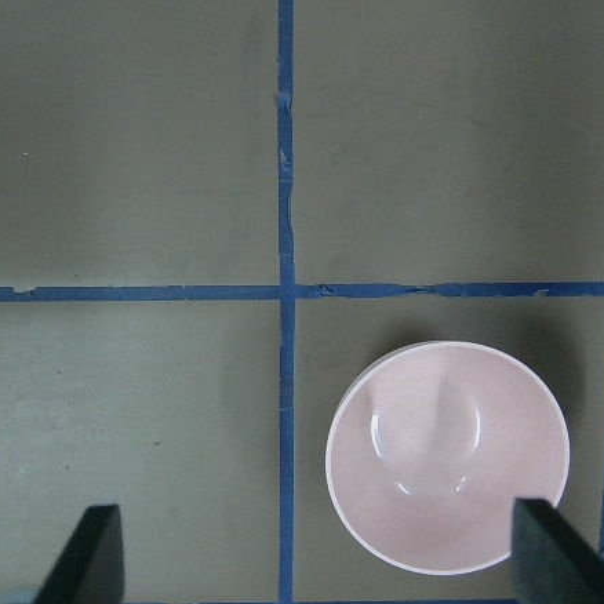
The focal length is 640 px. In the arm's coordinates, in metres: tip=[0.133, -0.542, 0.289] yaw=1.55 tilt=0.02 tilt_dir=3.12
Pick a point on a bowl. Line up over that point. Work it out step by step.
Bowl: pixel (450, 454)
Going straight down, the gripper lands at: (283, 339)
Error right in the image ≈ 0.118 m
Error up in the image ≈ -0.085 m
Image right, in the arm's axes = (cos(yaw), sin(yaw)) = (cos(1.55), sin(1.55)) = (0.021, 1.000)
Image up, in the arm's axes = (-sin(yaw), cos(yaw)) = (-1.000, 0.021)
Move = error right × image right + error up × image up = 0.118 × (0.021, 1.000) + (-0.085) × (-1.000, 0.021) = (0.087, 0.116) m
New position = tip + move = (0.133, -0.542) + (0.087, 0.116) = (0.220, -0.426) m
Distance to move = √(0.087² + 0.116²) = 0.145 m
Already lined up (within 0.02 m)? 0.145 ≥ 0.02, so no
